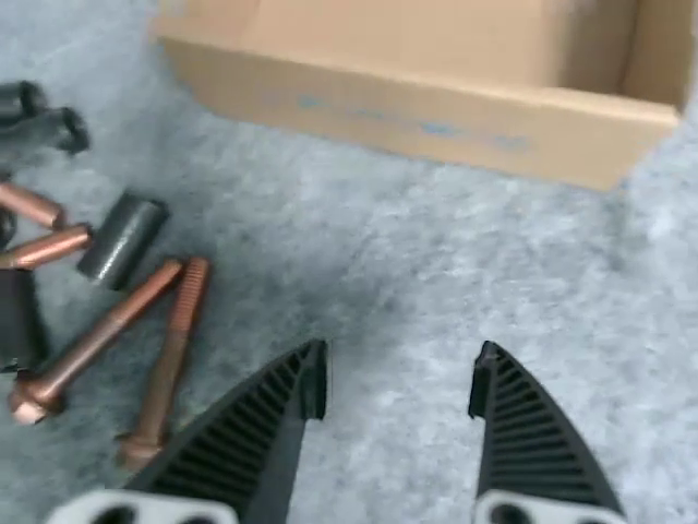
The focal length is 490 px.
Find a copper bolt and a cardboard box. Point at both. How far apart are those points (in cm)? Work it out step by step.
Copper bolt: pixel (142, 444), depth ≈ 16.4 cm
Cardboard box: pixel (553, 90), depth ≈ 13.3 cm
Offset across the image ≈ 16.4 cm
Depth offset = 16.4 − 13.3 = 3.1 cm
Straight-line distance = √(offset across the image² + depth offset²) = √(16.4² + 3.1²) = 16.7 cm
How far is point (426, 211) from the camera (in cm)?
18.0
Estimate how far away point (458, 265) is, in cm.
17.4
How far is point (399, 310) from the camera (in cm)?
17.3
